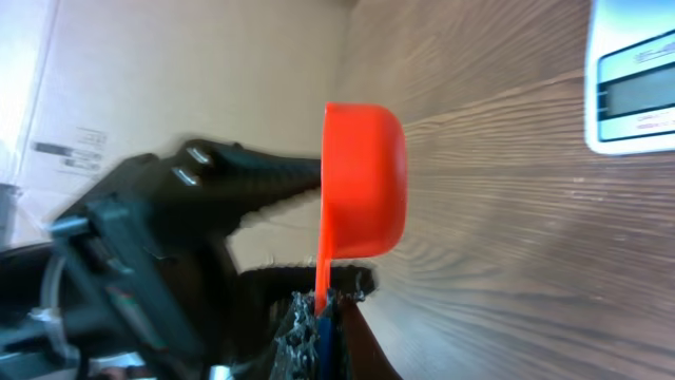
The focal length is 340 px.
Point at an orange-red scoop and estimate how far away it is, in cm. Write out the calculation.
Position in the image: (364, 167)
Edges: (322, 207), (405, 211)
Size in pixels = √((405 − 322)² + (211 − 207)²) = 83 px
Real size ≈ 2.5 cm
Distance = focal length × real size ÷ size in pixels = 340 × 2.5 ÷ 83 = 10.2 cm
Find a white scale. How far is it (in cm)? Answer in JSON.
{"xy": [631, 27], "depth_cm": 20.5}
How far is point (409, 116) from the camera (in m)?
0.508
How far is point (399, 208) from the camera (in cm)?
10.2
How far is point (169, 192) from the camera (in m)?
0.106
